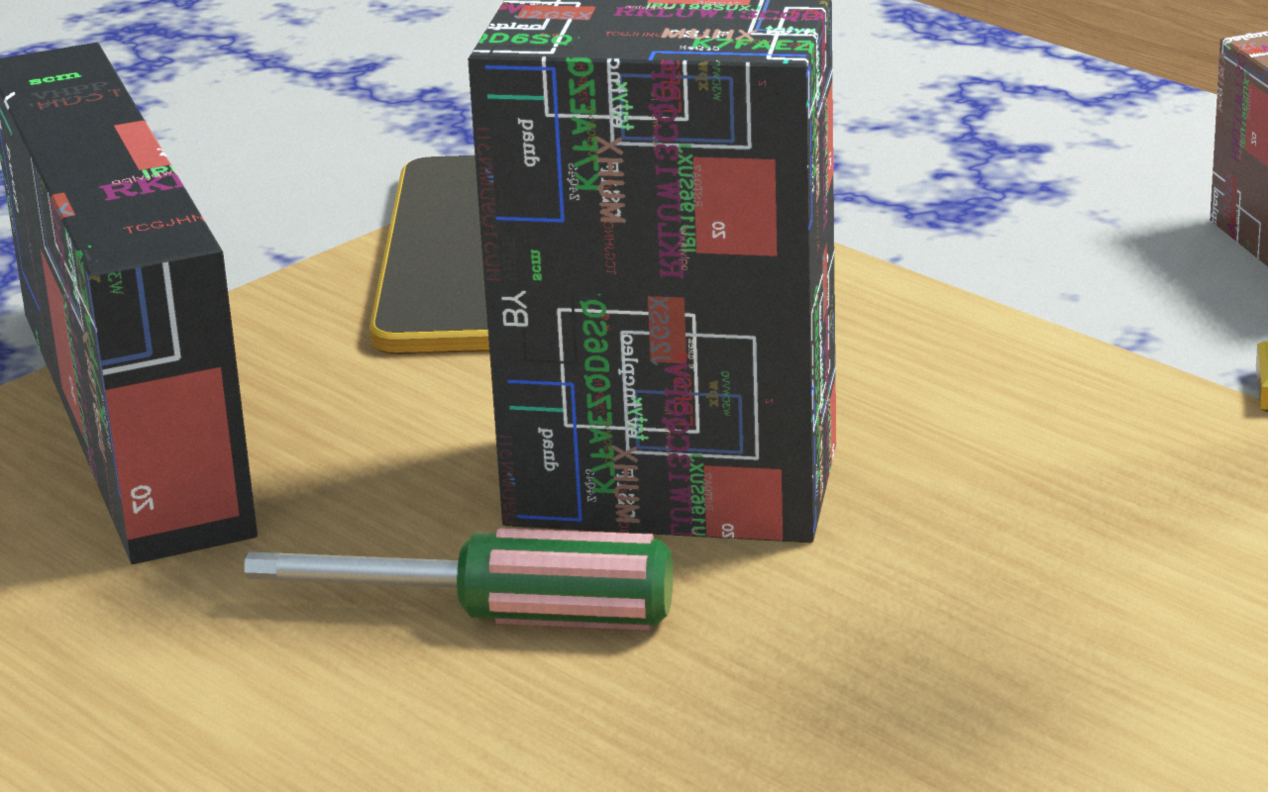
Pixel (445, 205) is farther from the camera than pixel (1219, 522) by 8.2 inches.
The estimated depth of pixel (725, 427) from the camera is 32.8 inches.
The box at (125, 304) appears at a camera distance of 32.0 inches.
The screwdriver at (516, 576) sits 31.5 inches from the camera.
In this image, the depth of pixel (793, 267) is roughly 31.7 inches.
